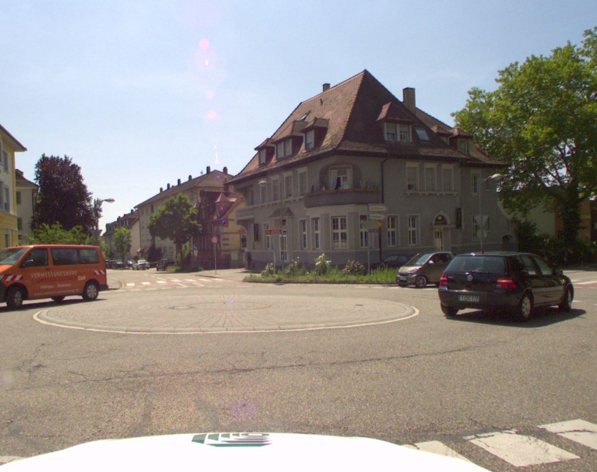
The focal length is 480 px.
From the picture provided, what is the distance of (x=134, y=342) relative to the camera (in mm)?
7400

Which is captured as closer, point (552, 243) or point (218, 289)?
point (218, 289)

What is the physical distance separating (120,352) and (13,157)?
1598 inches

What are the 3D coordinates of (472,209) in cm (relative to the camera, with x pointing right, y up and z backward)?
(1383, 211, -4193)

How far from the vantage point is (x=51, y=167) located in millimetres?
50322

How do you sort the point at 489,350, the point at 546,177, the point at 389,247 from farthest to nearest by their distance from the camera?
the point at 546,177, the point at 389,247, the point at 489,350

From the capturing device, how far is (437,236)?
124 feet

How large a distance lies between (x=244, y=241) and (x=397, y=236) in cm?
2487

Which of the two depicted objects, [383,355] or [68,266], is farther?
[68,266]

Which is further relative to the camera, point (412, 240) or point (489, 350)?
point (412, 240)

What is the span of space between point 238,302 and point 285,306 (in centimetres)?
185

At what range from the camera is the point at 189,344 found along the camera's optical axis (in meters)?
7.18

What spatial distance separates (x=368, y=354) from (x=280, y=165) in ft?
104

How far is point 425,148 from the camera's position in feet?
120

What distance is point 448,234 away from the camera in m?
38.2

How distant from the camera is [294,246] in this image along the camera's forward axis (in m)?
37.2

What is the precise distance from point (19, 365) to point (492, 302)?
8.65 metres

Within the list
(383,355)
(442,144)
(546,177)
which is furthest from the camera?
(546,177)

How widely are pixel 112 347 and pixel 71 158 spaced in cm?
5349

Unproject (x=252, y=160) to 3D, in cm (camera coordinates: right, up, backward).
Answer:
(-470, 711, -4594)

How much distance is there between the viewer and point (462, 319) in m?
10.7

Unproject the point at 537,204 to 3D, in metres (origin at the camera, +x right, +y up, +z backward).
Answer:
(23.56, 3.06, -52.71)

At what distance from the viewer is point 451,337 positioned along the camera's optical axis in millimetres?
8408
